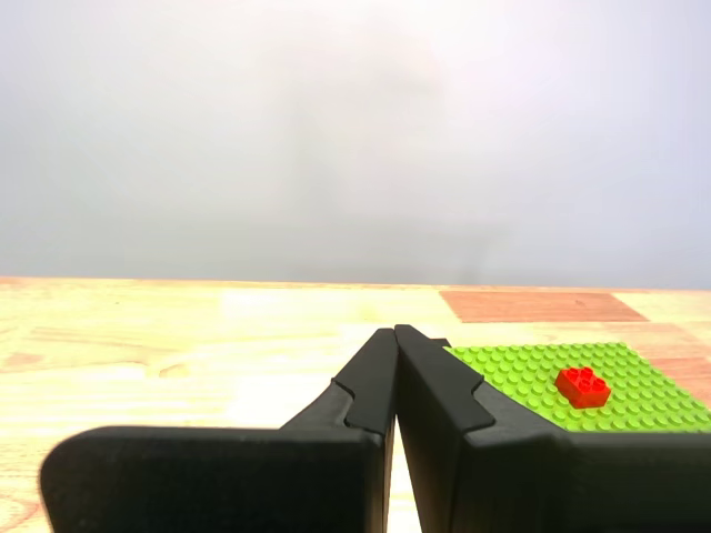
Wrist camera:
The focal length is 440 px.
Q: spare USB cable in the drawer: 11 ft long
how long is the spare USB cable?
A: The spare USB cable is 11 ft long.
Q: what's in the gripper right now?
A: Nothing, it looks empty.
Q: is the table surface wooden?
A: Yes, it's wood.
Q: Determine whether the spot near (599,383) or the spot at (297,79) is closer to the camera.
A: Closer: the spot near (599,383)
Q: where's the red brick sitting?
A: It's on the green studded baseplate.
